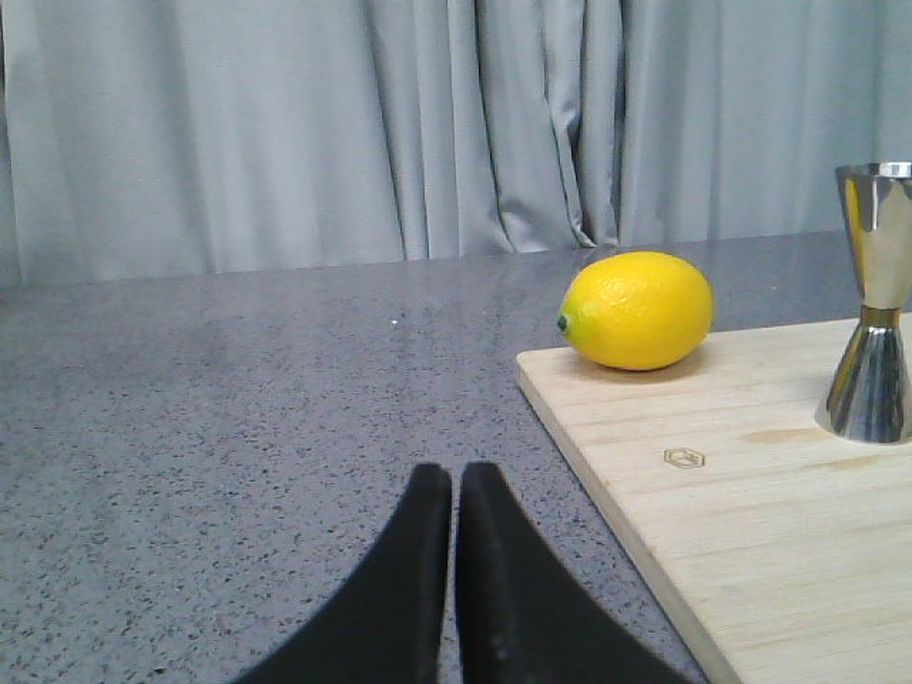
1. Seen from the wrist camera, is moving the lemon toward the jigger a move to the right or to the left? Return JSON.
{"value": "right"}
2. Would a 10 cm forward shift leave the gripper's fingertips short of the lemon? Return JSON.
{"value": true}
